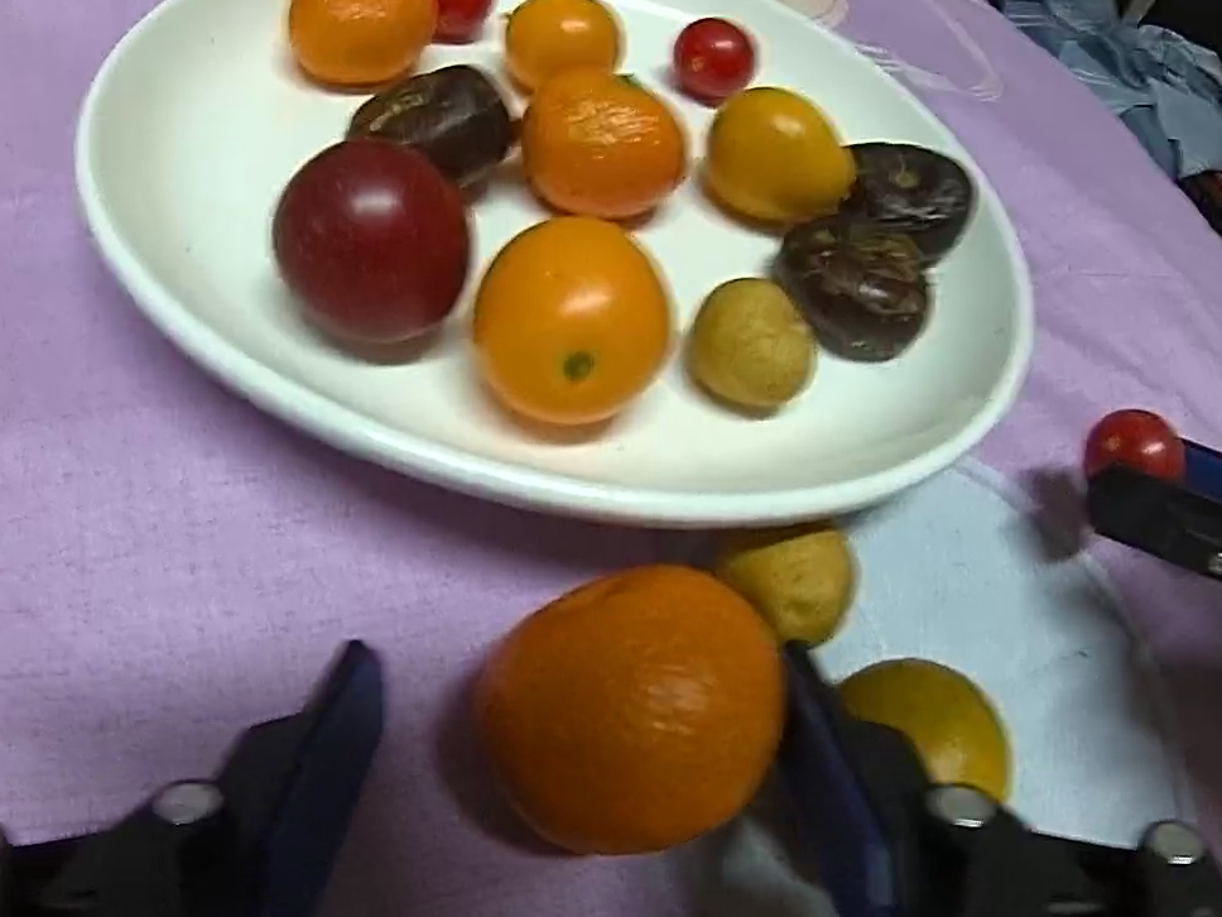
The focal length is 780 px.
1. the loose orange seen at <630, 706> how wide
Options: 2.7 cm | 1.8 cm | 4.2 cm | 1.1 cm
4.2 cm
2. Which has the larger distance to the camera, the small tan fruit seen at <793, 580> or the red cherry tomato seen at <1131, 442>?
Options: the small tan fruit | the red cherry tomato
the red cherry tomato
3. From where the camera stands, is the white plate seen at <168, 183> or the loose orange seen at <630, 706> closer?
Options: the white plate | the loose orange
the loose orange
